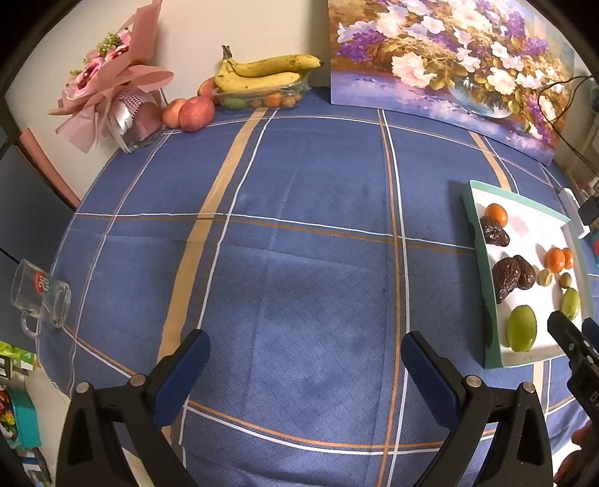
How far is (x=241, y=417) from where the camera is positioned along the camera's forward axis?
17.1cm

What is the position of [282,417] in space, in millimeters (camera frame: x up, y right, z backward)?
(-136, -18, -170)

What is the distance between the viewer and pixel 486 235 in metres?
0.206

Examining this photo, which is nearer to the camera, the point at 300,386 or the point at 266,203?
the point at 300,386

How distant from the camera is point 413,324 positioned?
196 mm

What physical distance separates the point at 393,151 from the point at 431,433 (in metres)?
0.359

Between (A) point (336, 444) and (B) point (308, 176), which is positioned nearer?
(A) point (336, 444)

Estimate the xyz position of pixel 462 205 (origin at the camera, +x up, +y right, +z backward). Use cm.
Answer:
(7.7, 21.4, -24.9)

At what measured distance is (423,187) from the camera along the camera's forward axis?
0.863ft

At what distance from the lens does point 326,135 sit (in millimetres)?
317

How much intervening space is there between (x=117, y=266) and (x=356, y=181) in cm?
35.1

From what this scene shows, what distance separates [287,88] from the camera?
0.332m

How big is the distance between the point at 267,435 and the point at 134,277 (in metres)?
0.244

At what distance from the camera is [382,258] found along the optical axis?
0.227 metres

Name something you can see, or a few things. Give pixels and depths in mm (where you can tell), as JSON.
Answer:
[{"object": "blue plaid tablecloth", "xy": [300, 209], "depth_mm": 260}, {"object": "wrapped pink bouquet", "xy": [111, 87]}]

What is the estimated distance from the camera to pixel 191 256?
9.66 inches

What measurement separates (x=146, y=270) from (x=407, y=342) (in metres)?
0.290
